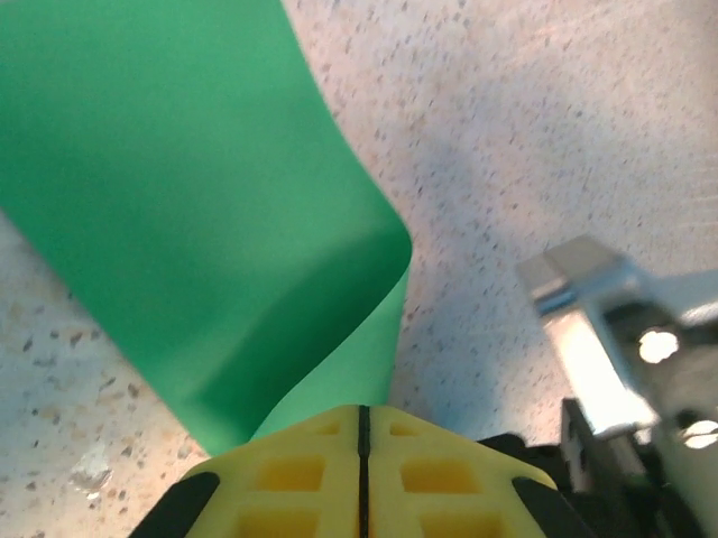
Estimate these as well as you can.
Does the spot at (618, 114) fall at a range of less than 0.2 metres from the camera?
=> No.
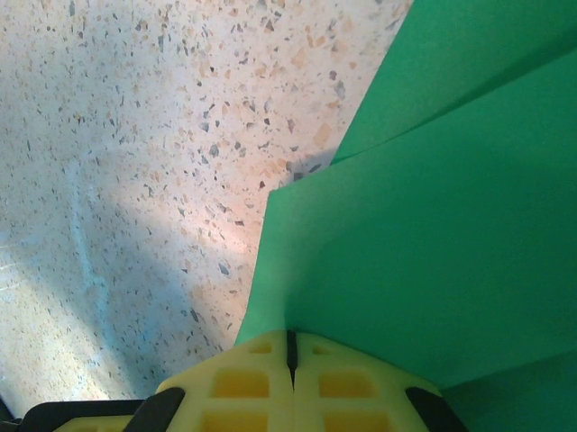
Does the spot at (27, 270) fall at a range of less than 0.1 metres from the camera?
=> No.
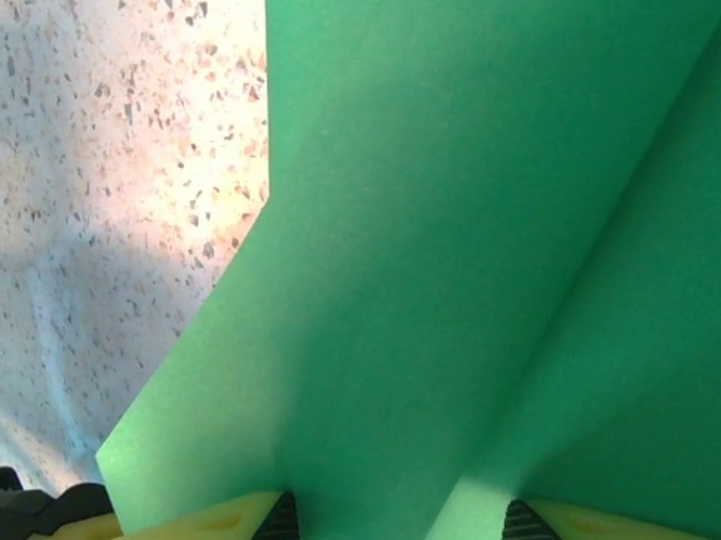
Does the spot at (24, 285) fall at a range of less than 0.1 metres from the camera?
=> No.
